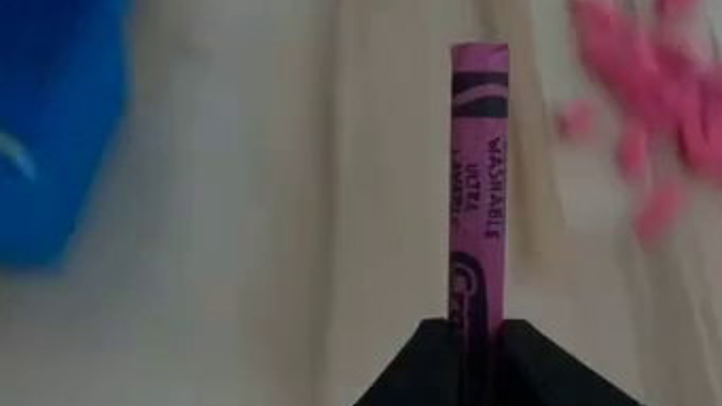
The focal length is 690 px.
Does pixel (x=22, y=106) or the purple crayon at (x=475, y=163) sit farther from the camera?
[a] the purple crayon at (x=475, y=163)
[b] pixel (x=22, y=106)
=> [b] pixel (x=22, y=106)
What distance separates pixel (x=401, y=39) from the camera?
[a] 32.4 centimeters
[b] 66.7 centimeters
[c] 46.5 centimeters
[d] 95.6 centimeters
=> [a] 32.4 centimeters
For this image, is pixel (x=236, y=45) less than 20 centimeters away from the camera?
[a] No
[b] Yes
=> [a] No
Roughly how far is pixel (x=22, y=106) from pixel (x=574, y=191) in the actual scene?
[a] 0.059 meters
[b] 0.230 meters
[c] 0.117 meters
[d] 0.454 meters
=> [b] 0.230 meters
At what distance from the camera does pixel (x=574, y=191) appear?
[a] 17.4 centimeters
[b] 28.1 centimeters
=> [b] 28.1 centimeters
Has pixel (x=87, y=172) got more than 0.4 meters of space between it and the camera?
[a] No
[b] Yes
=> [a] No
